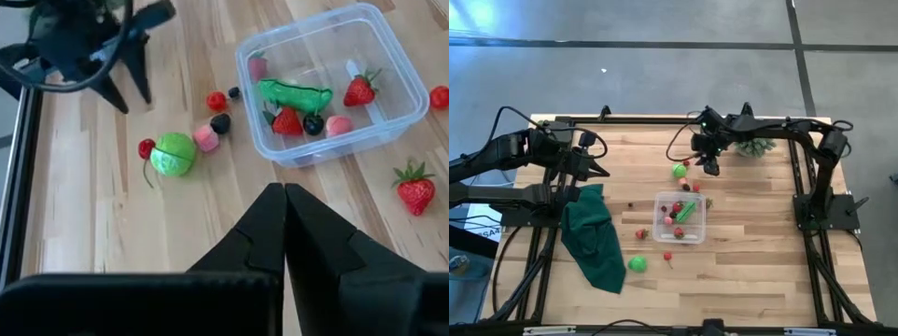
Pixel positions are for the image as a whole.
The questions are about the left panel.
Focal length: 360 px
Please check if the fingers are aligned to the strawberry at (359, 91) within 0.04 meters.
no
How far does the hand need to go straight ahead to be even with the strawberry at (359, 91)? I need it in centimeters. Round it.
29 centimeters or so.
